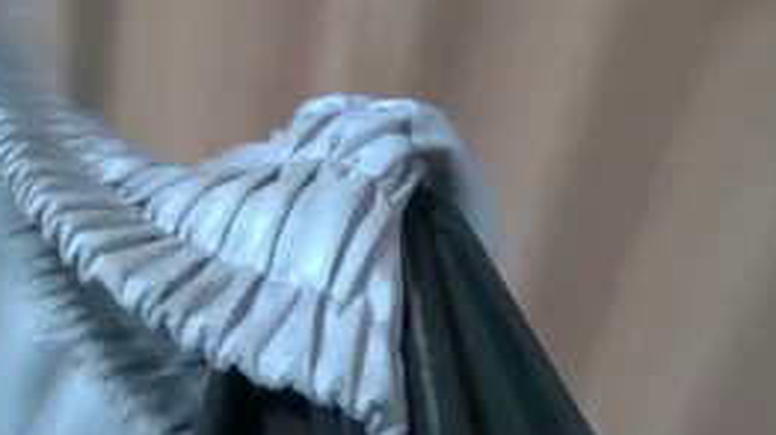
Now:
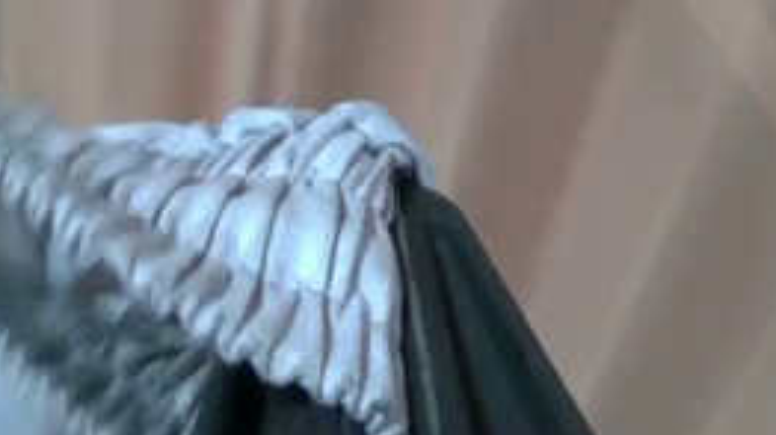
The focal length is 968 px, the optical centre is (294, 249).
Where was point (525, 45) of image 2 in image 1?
[626, 70]
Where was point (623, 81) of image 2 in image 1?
[725, 105]
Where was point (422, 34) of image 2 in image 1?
[522, 58]
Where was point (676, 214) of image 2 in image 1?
out of view
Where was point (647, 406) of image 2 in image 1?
out of view
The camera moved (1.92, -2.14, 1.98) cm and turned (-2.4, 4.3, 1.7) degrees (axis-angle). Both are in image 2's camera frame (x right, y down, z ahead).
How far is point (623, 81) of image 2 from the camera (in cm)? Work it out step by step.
In image 1: (725, 105)
Lens distortion: small
With the camera's turn undone = (725, 105) rotated by (2.4, -4.3, -1.7) degrees = (638, 57)
Disparity in y = 57 − 81 = -24 px
Pixels from centre = 57 − 249 = -192 px
Depth = (focal length × move down − pixels from centre × move ahead) ÷ disparity = (968 × (-2.14) − (-192) × 1.98) ÷ (-24) = (-2071.52 − (-380.16)) ÷ (-24) = -1691.36 ÷ (-24) = 70.5 cm
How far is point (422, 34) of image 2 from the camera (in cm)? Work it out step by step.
In image 1: (522, 58)
Lens distortion: small
With the camera's turn undone = (522, 58) rotated by (2.4, -4.3, -1.7) degrees = (442, 13)
Disparity in y = 13 − 34 = -21 px
Pixels from centre = 13 − 249 = -236 px
Depth = (focal length × move down − pixels from centre × move ahead) ÷ disparity = (968 × (-2.14) − (-236) × 1.98) ÷ (-21) = (-2071.52 − (-467.28)) ÷ (-21) = -1604.24 ÷ (-21) = 76.4 cm
